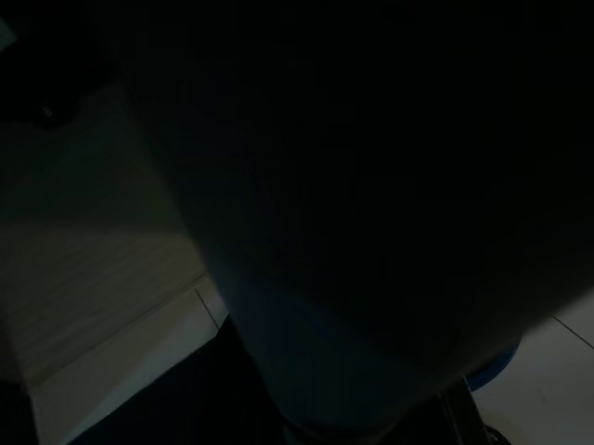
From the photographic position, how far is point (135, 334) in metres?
0.862

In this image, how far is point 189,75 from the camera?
7.1 cm

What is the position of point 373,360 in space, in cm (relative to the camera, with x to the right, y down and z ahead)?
(1.4, 2.6, 7.0)

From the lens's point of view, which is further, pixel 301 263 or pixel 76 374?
pixel 76 374

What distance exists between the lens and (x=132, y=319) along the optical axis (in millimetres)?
882

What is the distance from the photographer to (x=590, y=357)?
692mm

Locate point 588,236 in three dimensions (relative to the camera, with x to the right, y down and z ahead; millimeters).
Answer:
(54, 3, 69)

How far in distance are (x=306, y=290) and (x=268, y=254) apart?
0.036 ft

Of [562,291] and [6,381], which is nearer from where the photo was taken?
[562,291]

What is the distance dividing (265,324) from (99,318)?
0.966 meters

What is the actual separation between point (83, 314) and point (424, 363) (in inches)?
40.08

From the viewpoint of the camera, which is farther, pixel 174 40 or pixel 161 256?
pixel 161 256

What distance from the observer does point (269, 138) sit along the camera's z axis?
7.1 cm

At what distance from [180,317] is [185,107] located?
866 mm

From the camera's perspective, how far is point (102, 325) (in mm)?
884

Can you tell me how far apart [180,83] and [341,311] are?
0.054 meters

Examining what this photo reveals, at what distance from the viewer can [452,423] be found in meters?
0.074

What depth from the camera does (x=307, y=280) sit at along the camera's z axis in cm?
7.2

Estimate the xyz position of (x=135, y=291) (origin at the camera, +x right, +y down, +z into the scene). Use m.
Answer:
(-0.402, 0.172, 0.922)

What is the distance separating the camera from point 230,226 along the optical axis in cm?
8.1
